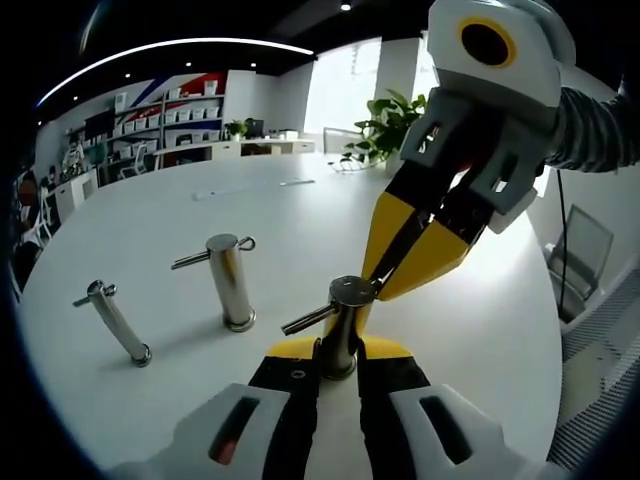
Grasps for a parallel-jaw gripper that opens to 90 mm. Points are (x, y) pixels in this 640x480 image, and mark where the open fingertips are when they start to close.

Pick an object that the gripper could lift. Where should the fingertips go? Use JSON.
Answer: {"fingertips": [[209, 271], [256, 296]]}

